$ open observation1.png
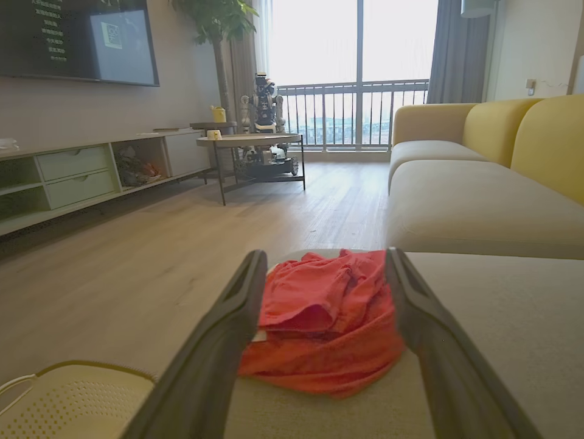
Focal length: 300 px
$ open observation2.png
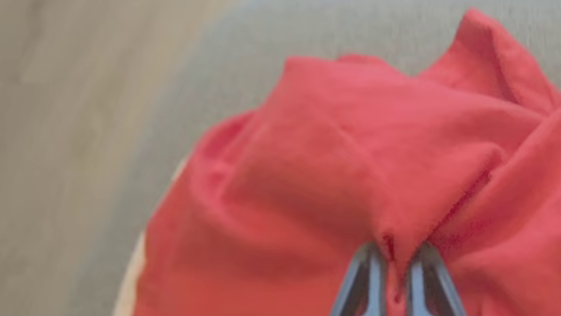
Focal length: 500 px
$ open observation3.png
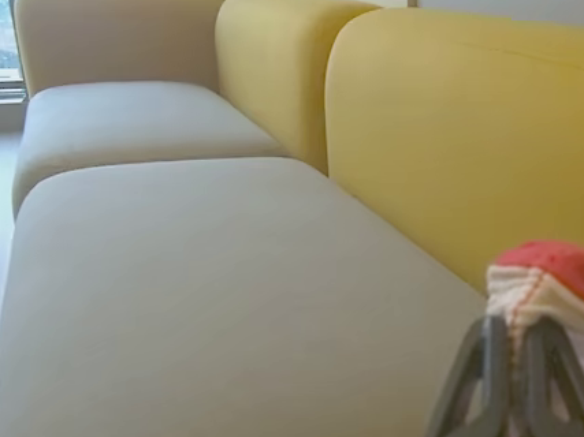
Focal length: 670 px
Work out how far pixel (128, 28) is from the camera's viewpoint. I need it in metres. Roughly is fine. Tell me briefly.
Approximately 2.7 metres.
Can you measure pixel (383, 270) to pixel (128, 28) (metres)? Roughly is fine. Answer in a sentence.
The distance is about 2.1 metres.
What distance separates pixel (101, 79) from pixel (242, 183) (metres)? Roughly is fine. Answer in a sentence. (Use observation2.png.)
I'd say 0.8 metres.
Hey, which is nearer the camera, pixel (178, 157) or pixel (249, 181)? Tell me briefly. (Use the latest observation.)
Pixel (249, 181), by the look of it.
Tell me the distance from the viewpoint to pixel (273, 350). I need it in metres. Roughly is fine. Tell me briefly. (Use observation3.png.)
0.7 metres.
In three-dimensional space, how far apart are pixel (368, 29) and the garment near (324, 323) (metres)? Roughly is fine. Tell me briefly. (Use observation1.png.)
Around 4.3 metres, point to point.
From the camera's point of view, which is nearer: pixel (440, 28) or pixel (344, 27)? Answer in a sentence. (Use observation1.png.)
Pixel (440, 28) is closer.
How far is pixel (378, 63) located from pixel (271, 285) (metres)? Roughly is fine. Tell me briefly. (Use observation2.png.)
About 0.1 metres, straight-line.
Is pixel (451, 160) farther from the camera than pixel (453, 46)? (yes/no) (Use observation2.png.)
no
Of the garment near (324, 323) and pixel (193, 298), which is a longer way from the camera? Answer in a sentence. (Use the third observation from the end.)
Pixel (193, 298) is more distant.
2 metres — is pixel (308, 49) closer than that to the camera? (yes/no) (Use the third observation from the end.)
no
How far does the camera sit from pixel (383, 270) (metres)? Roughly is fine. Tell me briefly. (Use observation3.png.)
About 0.9 metres.
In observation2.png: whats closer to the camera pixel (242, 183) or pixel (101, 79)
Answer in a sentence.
Pixel (242, 183) is nearer the lens.
